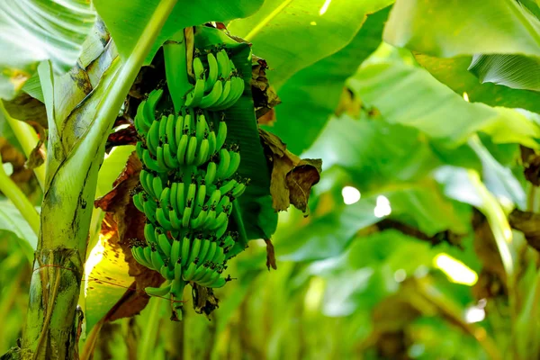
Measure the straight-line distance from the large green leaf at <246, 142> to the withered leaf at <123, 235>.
56 cm
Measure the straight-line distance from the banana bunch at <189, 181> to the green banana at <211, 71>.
38 cm
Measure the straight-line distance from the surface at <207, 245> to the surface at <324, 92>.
120 cm
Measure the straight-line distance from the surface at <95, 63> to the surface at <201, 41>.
38 cm
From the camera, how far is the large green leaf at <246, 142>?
287 cm
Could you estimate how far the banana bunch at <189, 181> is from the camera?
261 cm
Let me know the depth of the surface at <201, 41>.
288 cm
